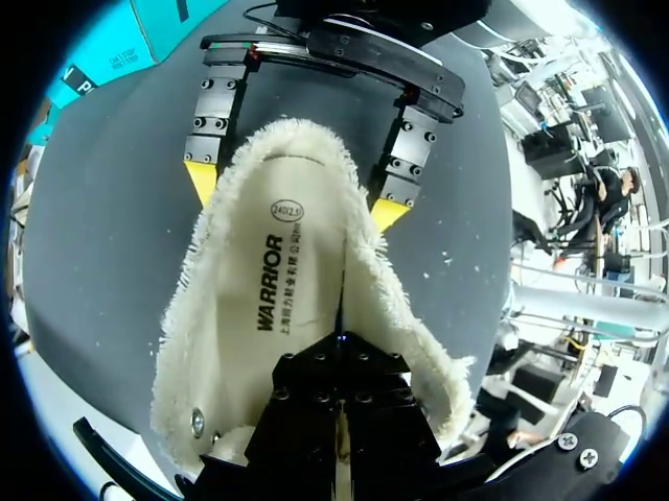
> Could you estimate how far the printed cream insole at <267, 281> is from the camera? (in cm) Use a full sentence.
The camera sees the printed cream insole at <267, 281> at a depth of 10.4 cm.
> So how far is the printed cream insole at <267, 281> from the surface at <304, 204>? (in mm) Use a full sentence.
In the real scene, the printed cream insole at <267, 281> and the surface at <304, 204> are separated by 43 mm, point to point.
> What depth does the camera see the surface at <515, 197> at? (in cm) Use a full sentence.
Seen from the camera, the surface at <515, 197> lies at a depth of 134.0 cm.
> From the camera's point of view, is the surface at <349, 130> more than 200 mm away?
no
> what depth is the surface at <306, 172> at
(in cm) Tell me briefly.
The surface at <306, 172> sits 10.8 cm from the camera.
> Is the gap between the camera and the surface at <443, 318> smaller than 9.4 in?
yes
